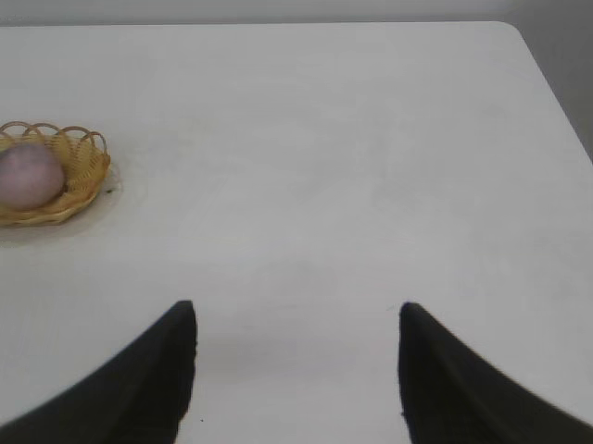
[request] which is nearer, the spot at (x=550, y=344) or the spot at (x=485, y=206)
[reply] spot at (x=550, y=344)
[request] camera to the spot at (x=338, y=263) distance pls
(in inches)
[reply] 15.6
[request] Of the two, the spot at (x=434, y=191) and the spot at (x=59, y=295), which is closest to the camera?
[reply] spot at (x=59, y=295)
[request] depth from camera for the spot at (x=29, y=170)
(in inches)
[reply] 16.2
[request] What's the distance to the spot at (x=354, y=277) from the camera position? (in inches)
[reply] 15.2
